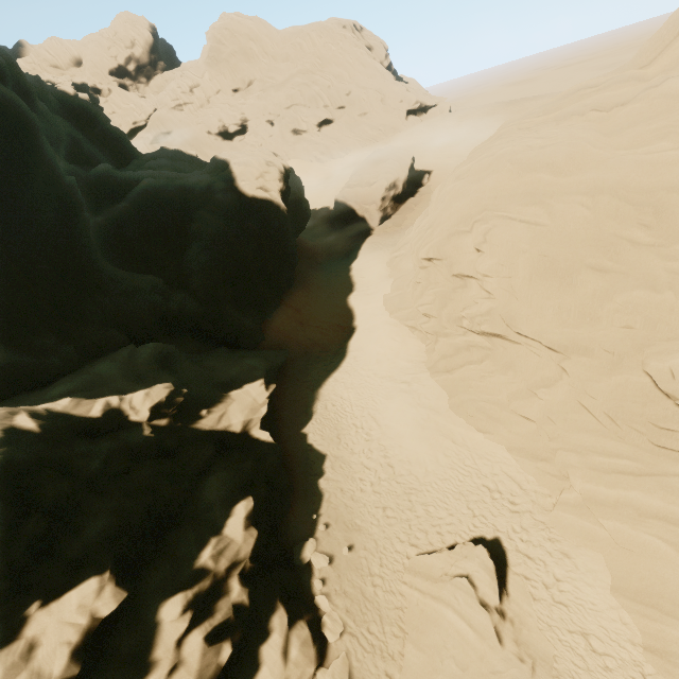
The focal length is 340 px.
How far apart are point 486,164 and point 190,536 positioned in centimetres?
1893

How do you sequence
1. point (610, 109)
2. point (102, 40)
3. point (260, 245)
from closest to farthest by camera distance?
point (610, 109) < point (260, 245) < point (102, 40)

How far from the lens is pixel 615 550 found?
1099 cm

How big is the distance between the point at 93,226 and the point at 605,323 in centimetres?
3335

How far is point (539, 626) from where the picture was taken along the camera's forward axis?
35.2ft

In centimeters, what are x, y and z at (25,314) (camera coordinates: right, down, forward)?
(-1716, -136, 1858)

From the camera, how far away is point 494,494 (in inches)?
562

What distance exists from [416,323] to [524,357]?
24.7ft

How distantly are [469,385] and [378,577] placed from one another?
9378 mm

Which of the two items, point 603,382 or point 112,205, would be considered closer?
point 603,382

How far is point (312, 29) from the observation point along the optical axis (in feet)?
192

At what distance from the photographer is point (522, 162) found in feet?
43.8

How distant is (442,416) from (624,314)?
29.0 ft

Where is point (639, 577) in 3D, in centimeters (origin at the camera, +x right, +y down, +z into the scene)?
(908, 721, 1028)

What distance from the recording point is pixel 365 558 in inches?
539

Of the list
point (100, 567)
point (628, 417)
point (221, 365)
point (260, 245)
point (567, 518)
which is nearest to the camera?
point (100, 567)

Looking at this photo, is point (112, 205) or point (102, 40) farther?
point (102, 40)

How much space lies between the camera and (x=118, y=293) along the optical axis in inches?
890

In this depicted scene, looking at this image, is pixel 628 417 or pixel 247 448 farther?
pixel 247 448

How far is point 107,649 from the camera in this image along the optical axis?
900cm

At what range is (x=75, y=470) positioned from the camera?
450 inches

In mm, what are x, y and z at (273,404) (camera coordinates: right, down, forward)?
(-4086, 4021, 20922)

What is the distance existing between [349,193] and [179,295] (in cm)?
2328
